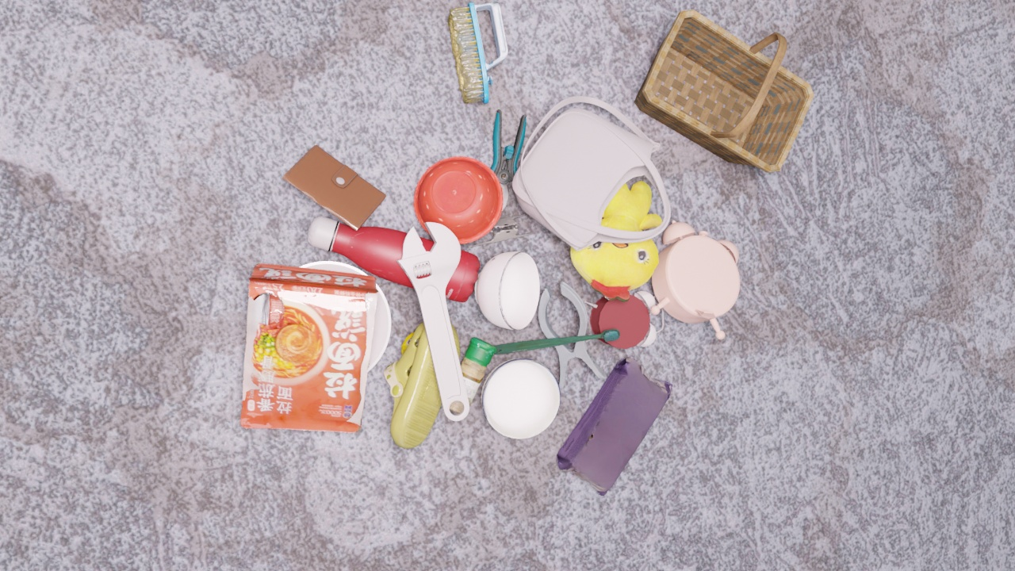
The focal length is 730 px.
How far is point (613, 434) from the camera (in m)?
1.09
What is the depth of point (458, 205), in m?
1.01
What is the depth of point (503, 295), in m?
1.02
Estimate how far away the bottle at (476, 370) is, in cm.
107.1
